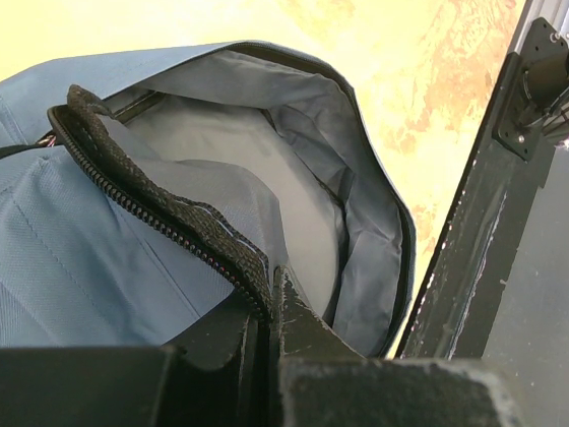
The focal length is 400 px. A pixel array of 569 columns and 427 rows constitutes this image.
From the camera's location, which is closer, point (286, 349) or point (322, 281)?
point (286, 349)

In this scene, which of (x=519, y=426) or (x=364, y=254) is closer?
(x=519, y=426)

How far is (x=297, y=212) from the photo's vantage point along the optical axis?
347 millimetres

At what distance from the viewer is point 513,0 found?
525 mm

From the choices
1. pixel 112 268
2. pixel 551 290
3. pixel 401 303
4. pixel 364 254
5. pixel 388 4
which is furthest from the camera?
pixel 551 290

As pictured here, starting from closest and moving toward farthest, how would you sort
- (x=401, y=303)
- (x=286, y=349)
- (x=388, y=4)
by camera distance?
(x=286, y=349), (x=401, y=303), (x=388, y=4)

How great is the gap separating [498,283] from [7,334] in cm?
49.4

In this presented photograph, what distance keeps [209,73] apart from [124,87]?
0.065 m

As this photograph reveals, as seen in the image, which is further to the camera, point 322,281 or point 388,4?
point 388,4

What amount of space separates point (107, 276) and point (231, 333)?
15.9 cm

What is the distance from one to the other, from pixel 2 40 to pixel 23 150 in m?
0.119

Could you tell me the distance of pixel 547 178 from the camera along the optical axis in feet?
1.736

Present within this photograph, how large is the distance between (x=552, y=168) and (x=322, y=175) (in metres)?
0.382

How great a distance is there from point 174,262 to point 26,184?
0.279 feet

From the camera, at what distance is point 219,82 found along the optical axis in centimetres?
29.4

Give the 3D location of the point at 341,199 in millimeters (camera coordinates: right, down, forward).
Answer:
(52, -12, 359)

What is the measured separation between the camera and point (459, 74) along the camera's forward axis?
48.0 centimetres

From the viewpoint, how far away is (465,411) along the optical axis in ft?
0.102

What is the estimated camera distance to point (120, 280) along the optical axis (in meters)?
0.218

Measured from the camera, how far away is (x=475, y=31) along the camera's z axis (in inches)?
19.43

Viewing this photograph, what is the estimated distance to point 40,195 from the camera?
20.5 cm

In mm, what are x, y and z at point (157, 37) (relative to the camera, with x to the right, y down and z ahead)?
(-110, -153, 342)

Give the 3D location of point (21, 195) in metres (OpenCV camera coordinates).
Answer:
(-0.135, -0.009, 0.205)
